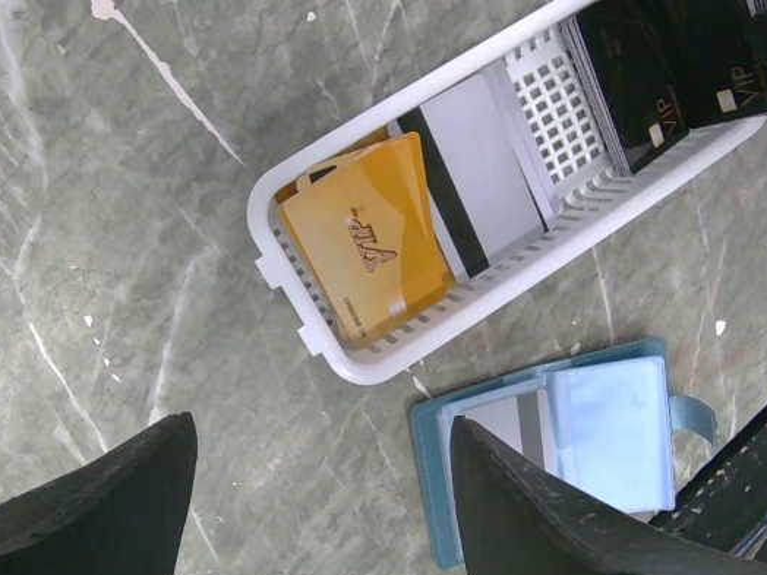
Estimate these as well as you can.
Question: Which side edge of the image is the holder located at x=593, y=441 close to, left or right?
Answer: right

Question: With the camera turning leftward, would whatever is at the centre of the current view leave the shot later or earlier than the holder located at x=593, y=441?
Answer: later

